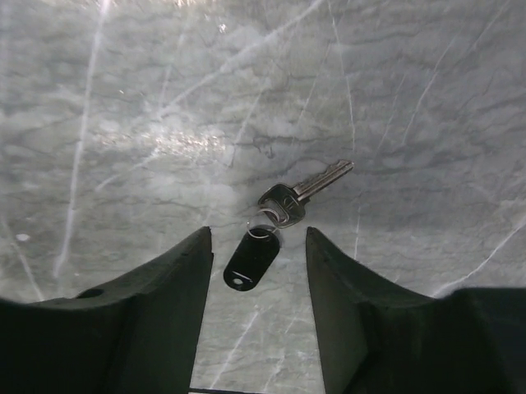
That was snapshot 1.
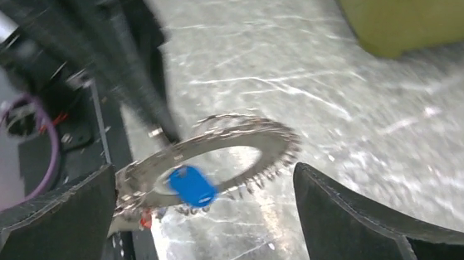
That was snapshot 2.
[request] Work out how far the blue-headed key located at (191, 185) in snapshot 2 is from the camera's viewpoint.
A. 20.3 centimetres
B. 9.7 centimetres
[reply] A
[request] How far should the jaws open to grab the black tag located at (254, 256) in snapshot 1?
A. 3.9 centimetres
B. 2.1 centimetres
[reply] B
